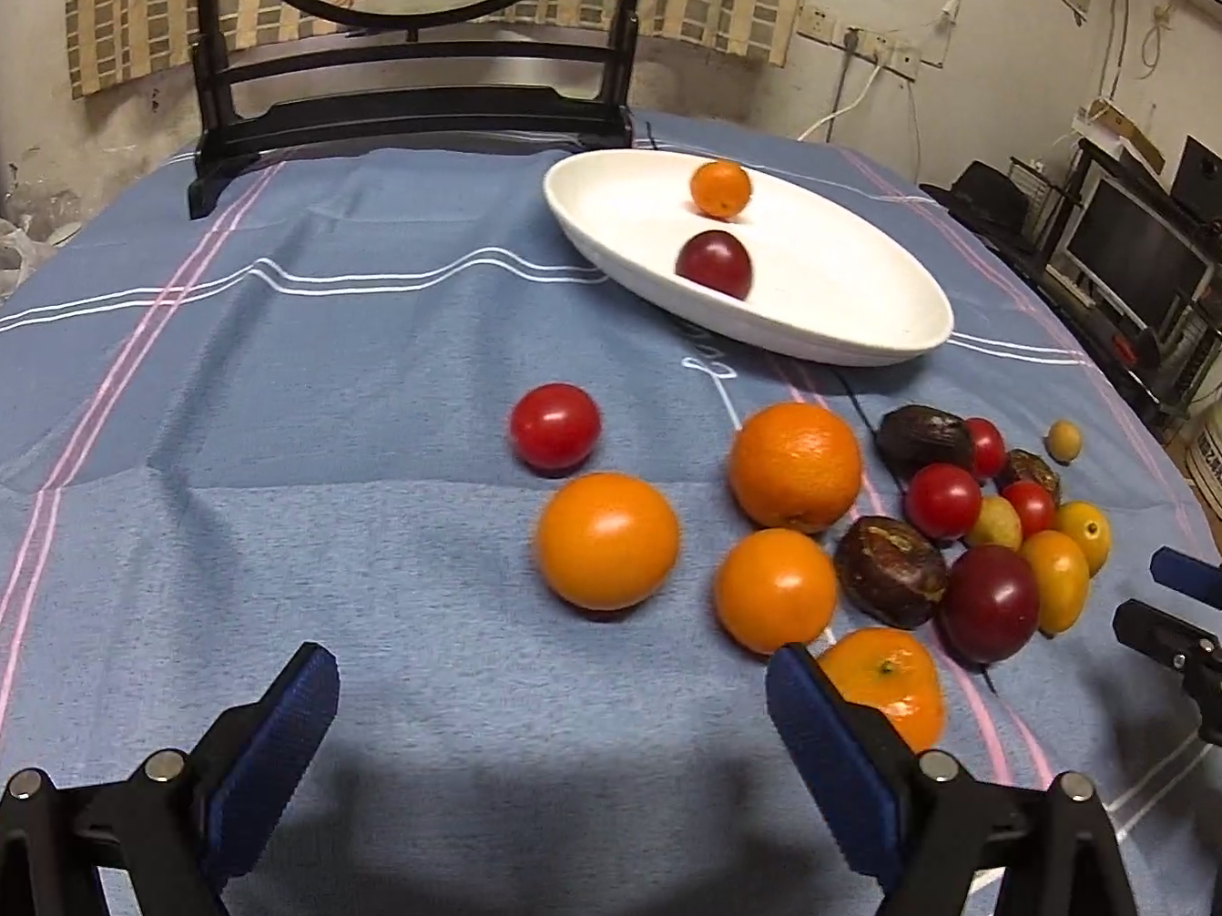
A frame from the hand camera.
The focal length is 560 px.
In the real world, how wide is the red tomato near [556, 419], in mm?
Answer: 30 mm
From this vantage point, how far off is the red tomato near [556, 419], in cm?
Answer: 17.7 cm
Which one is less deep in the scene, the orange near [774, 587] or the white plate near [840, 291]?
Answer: The orange
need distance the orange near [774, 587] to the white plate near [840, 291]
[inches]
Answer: 10.1 in
